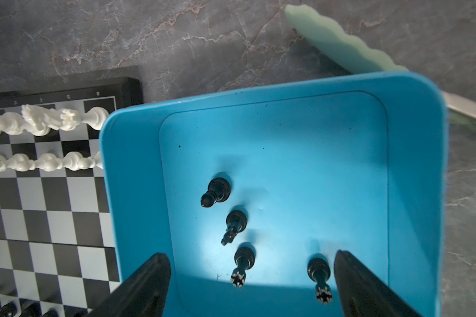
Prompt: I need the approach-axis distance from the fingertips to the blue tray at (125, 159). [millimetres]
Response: 56

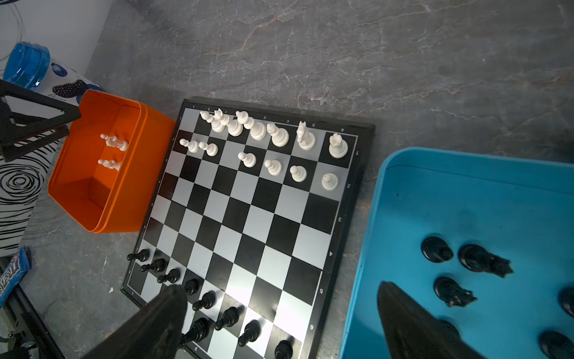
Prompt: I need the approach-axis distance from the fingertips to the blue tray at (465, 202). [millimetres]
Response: 79

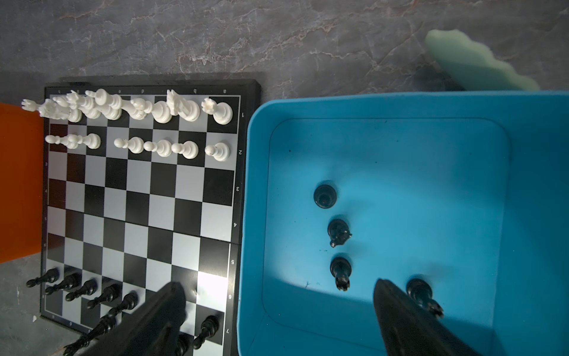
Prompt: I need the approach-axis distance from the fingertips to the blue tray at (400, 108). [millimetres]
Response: 76

